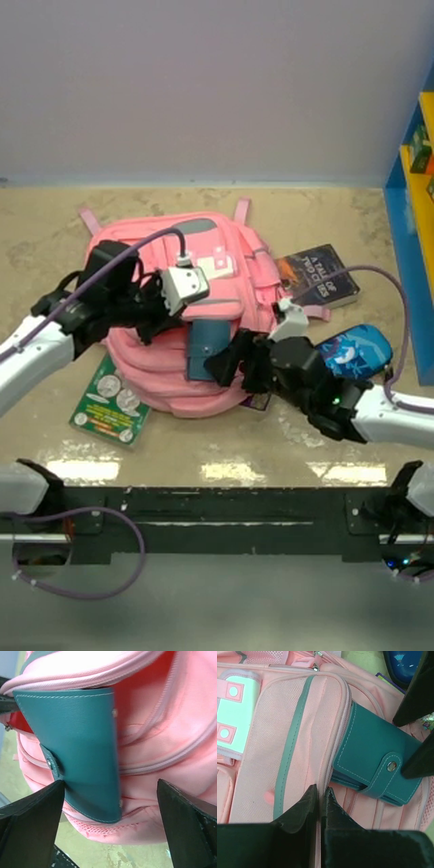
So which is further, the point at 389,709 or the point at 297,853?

point at 389,709

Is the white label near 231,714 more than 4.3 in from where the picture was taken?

yes

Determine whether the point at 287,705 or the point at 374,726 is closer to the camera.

point at 374,726

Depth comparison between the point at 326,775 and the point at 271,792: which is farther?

point at 271,792

